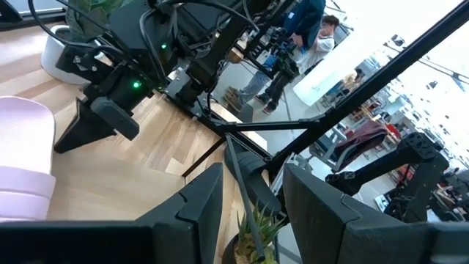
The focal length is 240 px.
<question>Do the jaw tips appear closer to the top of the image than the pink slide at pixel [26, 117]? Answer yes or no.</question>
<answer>No.</answer>
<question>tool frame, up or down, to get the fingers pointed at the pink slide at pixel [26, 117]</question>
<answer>Down.</answer>
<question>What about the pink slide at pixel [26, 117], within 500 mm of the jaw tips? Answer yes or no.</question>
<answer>Yes.</answer>
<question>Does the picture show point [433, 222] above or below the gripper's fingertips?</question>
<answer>Below.</answer>
